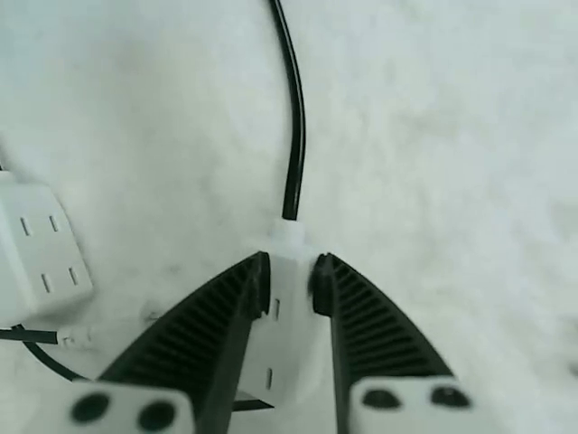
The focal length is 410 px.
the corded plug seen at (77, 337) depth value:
16.3 centimeters
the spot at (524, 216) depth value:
12.2 centimeters
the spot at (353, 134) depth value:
13.2 centimeters
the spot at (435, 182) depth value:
12.7 centimeters
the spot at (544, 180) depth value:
12.0 centimeters
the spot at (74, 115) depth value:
16.1 centimeters
